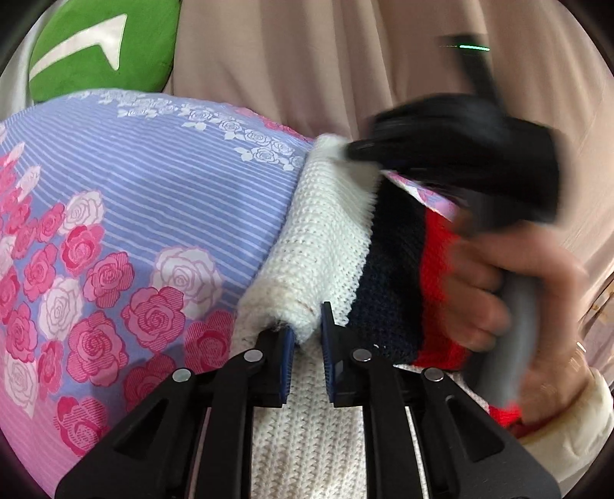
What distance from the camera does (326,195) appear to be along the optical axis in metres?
0.16

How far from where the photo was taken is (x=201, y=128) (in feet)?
0.59

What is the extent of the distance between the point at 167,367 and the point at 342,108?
1.154ft

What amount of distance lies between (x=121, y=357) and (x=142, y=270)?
0.05 meters

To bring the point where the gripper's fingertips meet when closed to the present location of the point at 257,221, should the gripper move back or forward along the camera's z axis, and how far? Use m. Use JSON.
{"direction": "forward", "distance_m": 0.026}

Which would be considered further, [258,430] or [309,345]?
[309,345]

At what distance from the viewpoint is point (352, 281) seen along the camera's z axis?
0.14 metres

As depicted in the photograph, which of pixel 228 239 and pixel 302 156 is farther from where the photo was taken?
pixel 302 156

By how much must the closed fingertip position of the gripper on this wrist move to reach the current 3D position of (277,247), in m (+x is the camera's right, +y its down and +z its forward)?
(-0.016, -0.037, 0.002)

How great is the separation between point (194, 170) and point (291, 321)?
0.430 ft

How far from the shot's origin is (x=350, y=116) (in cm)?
30.0

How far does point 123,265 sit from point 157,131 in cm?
13.4

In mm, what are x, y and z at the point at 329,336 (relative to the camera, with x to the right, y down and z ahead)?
(10, 36, 93)

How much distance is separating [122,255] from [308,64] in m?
0.32

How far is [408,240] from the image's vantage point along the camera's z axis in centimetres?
17.1

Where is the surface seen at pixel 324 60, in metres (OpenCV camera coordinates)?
(0.026, -0.254, 0.239)

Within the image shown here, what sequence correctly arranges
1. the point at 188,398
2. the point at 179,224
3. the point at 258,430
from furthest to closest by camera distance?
the point at 179,224 > the point at 258,430 > the point at 188,398

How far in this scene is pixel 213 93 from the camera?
0.30 m

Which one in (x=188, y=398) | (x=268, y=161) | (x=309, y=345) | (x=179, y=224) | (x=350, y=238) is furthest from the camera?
(x=268, y=161)

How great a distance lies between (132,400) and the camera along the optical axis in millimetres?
67

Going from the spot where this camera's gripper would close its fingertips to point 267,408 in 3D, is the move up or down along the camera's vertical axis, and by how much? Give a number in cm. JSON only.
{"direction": "down", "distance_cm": 3.5}

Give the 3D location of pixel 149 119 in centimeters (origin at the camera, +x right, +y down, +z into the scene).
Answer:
(-15.2, -12.6, 16.4)

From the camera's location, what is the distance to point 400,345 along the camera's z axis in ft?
0.42

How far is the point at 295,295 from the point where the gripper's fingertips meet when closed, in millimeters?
28

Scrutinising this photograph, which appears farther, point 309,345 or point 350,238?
point 350,238

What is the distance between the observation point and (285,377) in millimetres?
72

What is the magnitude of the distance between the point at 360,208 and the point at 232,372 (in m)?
0.14
